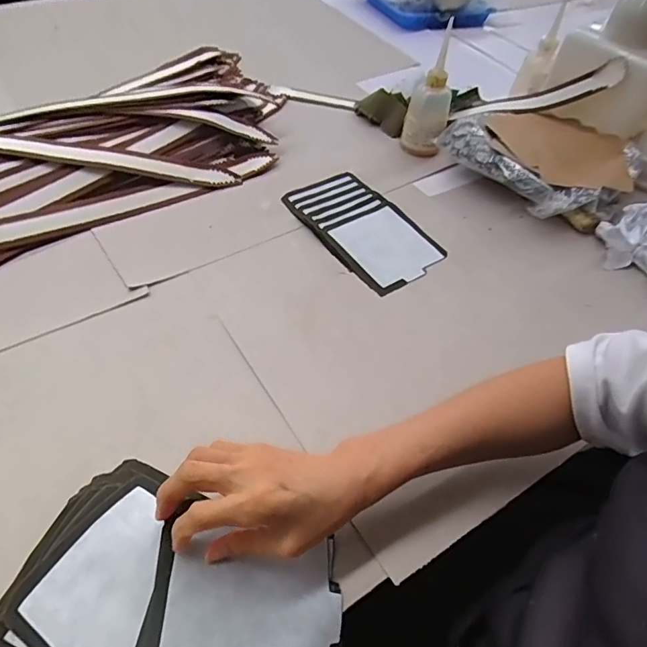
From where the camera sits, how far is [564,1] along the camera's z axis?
126.4cm

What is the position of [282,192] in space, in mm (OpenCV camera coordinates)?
(-58, -185, 666)

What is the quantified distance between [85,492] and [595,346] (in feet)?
1.41

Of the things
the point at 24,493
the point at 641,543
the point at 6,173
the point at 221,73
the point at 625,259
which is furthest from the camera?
the point at 221,73

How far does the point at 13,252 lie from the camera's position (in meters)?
0.53

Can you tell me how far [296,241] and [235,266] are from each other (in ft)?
0.28

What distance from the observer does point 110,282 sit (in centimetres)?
52.7

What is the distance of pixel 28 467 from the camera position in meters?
0.38

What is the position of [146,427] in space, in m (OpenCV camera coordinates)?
(-0.162, 0.095, 0.420)

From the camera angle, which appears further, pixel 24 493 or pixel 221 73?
pixel 221 73

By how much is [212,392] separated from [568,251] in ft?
1.61

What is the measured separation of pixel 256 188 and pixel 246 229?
3.11 inches

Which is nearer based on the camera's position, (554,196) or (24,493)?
(24,493)

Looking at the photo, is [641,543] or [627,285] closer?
[641,543]

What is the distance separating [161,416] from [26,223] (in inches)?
11.99

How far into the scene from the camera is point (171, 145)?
0.63 meters

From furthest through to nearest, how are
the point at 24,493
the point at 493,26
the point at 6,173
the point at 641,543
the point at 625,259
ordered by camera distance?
the point at 493,26
the point at 625,259
the point at 6,173
the point at 24,493
the point at 641,543

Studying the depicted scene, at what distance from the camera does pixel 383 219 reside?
625 mm

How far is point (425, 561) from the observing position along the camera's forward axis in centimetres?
36.2

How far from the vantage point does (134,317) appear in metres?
0.49

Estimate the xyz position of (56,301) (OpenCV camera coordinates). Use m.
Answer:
(-0.290, -0.023, 0.499)

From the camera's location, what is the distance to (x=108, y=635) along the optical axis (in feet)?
0.97

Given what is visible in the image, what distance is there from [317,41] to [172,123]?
652 millimetres
